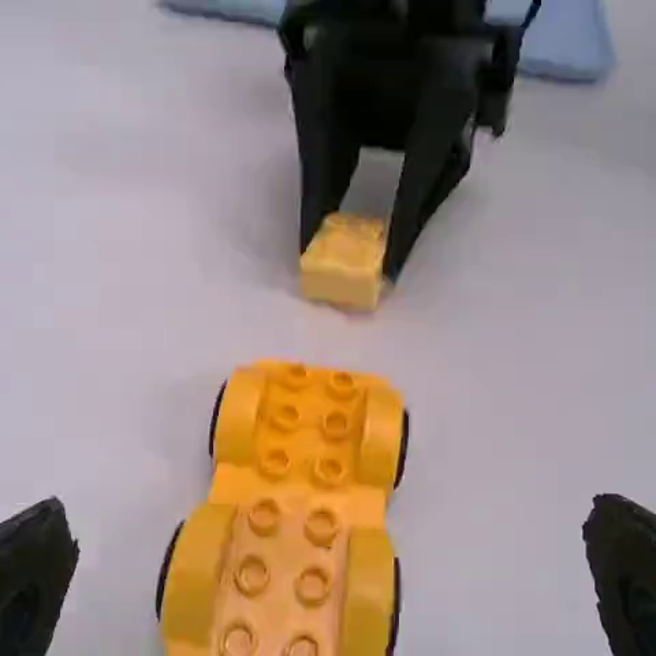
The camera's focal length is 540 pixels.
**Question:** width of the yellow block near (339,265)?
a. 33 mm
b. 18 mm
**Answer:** a.

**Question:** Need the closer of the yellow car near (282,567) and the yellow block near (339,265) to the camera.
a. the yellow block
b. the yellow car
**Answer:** b.

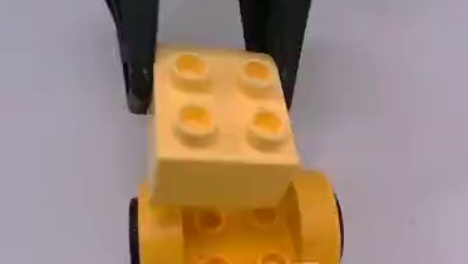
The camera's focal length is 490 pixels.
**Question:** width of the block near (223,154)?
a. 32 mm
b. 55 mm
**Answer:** a.

